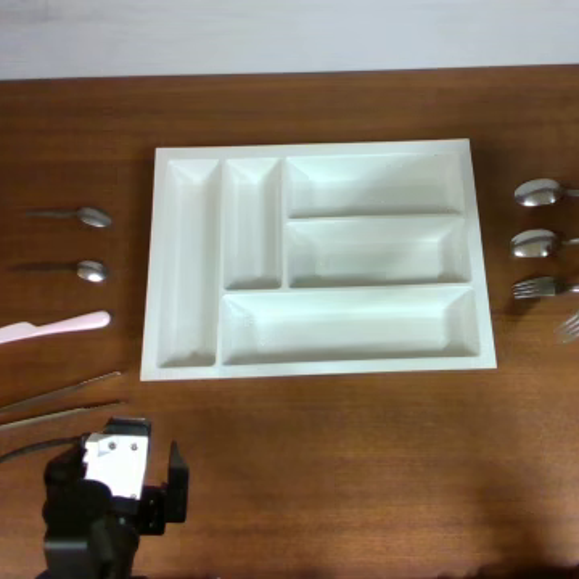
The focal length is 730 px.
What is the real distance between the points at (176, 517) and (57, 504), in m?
0.183
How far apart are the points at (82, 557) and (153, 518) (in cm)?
15.7
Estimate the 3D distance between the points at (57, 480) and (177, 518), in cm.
12.9
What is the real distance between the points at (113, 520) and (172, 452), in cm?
17.3
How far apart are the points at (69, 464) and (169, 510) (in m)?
0.113
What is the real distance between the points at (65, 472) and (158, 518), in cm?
10.4
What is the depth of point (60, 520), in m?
0.597
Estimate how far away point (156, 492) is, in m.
0.726
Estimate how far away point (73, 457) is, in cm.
76.0
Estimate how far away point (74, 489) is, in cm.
62.6
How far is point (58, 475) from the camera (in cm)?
73.0
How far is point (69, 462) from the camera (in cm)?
74.8
